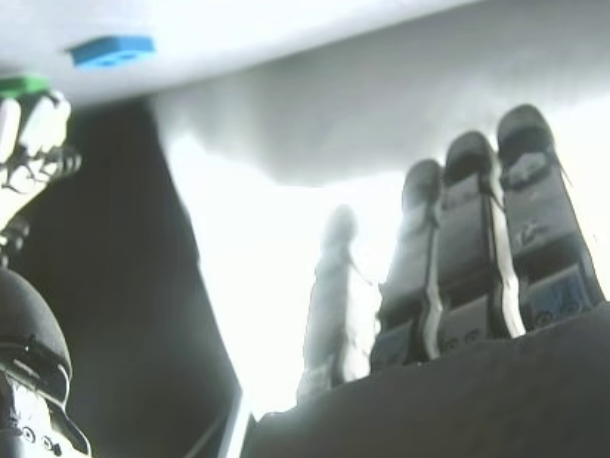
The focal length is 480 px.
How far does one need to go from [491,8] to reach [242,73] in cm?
24.5

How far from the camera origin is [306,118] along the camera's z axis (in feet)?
1.50

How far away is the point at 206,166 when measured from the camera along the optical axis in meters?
0.57

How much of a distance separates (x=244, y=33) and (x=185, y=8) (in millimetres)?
81

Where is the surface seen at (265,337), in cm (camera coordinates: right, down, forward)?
(-5.0, 13.5, 60.9)

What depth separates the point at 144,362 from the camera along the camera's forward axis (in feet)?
2.35

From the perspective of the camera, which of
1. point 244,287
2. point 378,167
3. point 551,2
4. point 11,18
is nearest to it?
point 11,18

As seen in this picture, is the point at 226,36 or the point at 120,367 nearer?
the point at 226,36

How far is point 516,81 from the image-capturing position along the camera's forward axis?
0.32 metres

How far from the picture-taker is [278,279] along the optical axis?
559 millimetres

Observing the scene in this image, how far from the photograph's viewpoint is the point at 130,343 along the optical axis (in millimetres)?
733

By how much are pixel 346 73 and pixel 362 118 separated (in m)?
0.04

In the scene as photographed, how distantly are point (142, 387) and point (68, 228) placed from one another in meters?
0.27

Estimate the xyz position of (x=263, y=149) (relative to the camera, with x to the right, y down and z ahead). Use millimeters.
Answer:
(-39, -77, 507)

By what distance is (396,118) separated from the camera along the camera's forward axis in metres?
0.39

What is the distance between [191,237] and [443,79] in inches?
15.25

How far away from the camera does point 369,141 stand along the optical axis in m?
0.42

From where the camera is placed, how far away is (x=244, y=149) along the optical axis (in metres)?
0.53

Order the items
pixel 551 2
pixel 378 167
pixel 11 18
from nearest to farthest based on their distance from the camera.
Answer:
1. pixel 11 18
2. pixel 551 2
3. pixel 378 167

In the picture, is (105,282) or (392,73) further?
(105,282)

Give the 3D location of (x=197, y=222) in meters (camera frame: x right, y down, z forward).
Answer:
(-0.128, -0.006, 0.619)

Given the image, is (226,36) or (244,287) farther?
(244,287)

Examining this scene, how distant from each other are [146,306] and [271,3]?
58.2 centimetres
